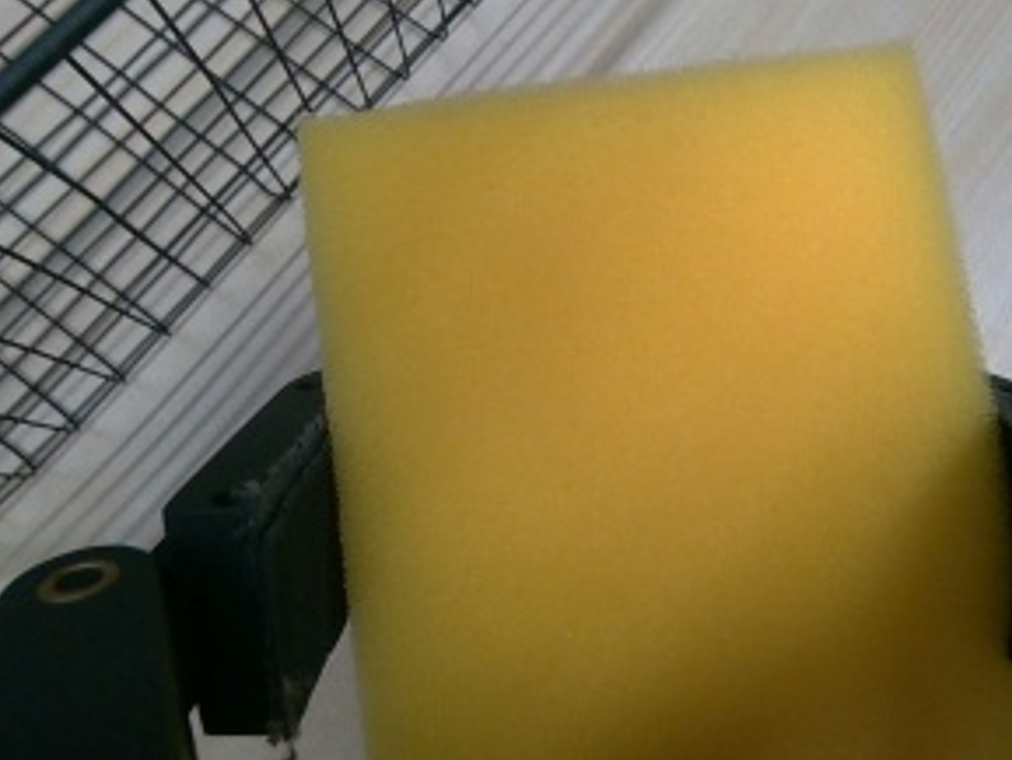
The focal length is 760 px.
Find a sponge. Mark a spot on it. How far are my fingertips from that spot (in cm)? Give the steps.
Where the fingertips would meet: pixel (646, 408), depth ≈ 11.4 cm
Sponge: pixel (646, 411), depth ≈ 7.7 cm
Forward = object depth - fingertip depth = 7.7 - 11.4 = -3.7 cm
Right of the fingertips ≈ -0.3 cm
Down from the fingertips ≈ -0.2 cm
Straight-line distance = sqrt(forward^2 + right^2 + down^2) = sqrt((-3.7)^2 + (-0.3)^2 + (-0.2)^2) = 3.7 cm
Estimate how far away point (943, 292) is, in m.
0.082
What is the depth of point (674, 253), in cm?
7.9
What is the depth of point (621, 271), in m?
0.079
